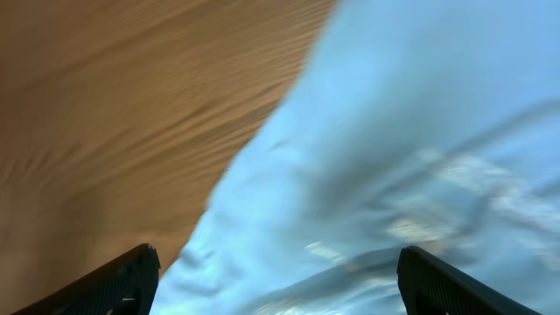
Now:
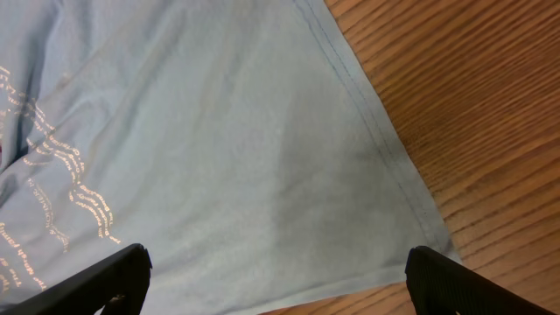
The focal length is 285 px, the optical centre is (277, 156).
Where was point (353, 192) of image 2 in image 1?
out of view
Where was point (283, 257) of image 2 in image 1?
out of view
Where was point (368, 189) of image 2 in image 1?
out of view
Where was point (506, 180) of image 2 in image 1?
out of view
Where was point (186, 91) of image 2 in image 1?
[466, 190]
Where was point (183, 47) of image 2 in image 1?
[487, 153]
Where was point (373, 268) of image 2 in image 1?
out of view
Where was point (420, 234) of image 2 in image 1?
out of view
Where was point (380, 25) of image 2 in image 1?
out of view
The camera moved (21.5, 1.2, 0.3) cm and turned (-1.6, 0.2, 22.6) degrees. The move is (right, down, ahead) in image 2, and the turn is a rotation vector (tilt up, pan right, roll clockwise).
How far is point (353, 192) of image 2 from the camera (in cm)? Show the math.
Same point in image 1: out of view, so can't triangulate
Estimated depth ≈ 20.6 cm
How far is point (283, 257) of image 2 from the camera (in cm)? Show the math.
Same point in image 1: out of view, so can't triangulate
Estimated depth ≈ 23.2 cm
